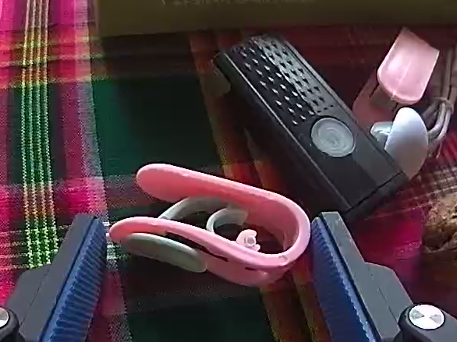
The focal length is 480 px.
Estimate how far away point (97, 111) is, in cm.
15.3
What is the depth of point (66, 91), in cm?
15.5
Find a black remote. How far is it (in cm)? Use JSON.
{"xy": [333, 168], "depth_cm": 12.7}
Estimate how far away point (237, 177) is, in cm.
14.7
